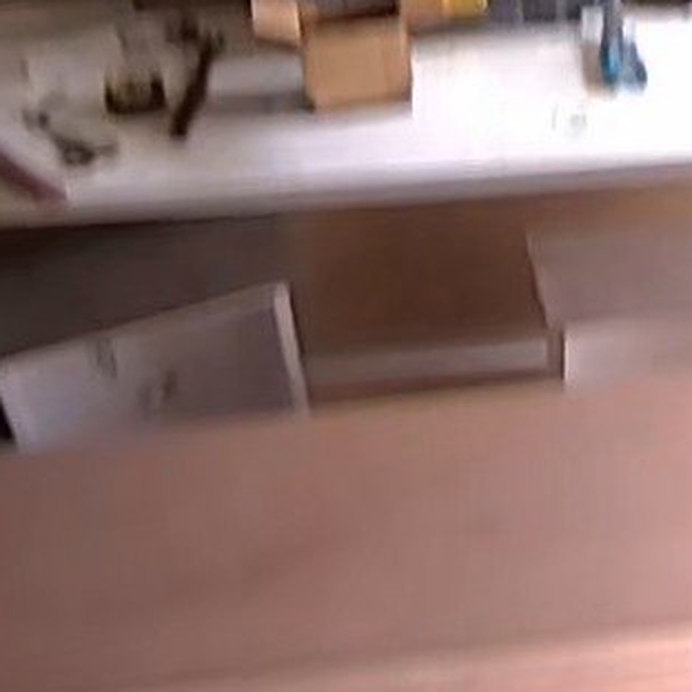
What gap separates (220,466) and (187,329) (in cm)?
26.0

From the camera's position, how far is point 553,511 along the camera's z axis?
80.99 inches

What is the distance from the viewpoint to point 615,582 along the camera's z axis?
6.770 feet

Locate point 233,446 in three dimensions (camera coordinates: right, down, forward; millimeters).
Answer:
(-163, 149, 2183)

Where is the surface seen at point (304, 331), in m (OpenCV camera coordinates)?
(-0.058, -0.020, 2.155)

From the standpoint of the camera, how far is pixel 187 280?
2.259 metres

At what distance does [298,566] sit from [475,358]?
41.8 centimetres

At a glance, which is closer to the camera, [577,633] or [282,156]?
[282,156]

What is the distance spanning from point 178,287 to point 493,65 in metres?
0.701

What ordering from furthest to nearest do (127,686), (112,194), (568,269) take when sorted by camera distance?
1. (127,686)
2. (568,269)
3. (112,194)

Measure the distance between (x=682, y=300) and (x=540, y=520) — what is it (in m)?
0.369

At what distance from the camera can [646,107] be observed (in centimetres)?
175.1

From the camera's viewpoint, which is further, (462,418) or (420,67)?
(462,418)

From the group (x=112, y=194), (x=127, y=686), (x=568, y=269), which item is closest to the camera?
(x=112, y=194)

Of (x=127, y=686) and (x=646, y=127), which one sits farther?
(x=127, y=686)

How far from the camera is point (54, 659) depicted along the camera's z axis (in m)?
2.194

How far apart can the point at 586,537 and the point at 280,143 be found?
2.404ft

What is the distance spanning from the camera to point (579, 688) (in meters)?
1.997

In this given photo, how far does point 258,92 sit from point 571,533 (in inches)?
29.41

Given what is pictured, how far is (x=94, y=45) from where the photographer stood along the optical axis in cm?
192.5

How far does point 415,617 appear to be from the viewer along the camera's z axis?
83.54 inches

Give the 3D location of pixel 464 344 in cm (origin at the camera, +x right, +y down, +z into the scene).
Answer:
(16.7, -0.1, 206.4)

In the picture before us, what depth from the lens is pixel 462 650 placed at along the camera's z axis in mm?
2090
